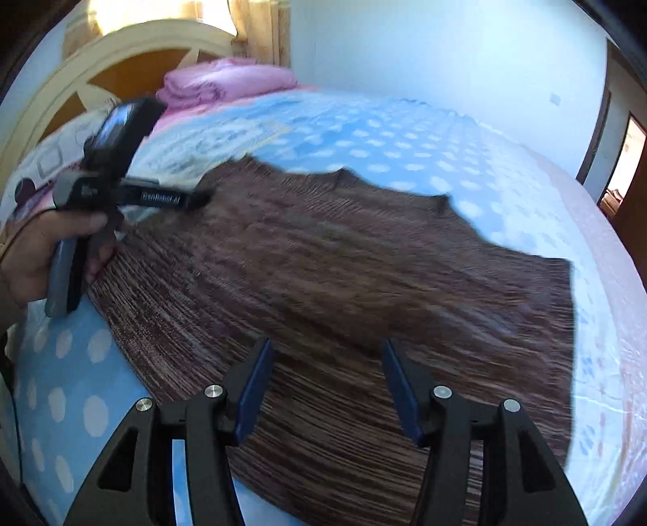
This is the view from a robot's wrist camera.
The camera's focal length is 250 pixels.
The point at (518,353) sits 5 inches from the camera.
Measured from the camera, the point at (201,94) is 26 inches away.
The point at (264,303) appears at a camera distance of 6 inches.
